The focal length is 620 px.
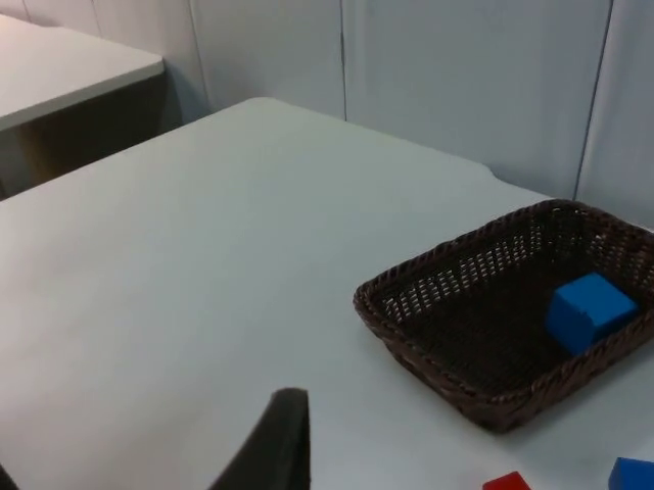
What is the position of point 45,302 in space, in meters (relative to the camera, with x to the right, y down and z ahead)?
(-0.308, 0.044, 0.691)

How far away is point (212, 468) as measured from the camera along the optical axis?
503mm

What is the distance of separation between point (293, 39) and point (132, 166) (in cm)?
33.5

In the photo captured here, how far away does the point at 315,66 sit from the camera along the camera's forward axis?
1024 mm

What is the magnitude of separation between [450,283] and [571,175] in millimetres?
293

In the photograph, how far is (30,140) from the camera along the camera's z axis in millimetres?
1530

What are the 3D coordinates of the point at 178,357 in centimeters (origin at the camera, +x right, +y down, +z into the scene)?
(-14.3, 9.3, 60.7)

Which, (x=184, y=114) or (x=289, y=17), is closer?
(x=289, y=17)

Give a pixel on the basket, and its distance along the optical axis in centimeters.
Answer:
(424, 352), 49.7 centimeters

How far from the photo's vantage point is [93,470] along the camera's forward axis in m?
0.509

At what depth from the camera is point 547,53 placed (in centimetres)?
74.2

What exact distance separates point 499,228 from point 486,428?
0.715ft

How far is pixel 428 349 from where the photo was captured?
0.574 meters

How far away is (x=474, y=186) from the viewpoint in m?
0.842

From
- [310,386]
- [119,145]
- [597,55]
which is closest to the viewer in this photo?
[310,386]

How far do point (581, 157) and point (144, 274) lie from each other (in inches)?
21.61

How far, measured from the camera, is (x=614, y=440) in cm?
50.0

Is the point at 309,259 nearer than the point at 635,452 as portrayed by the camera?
No
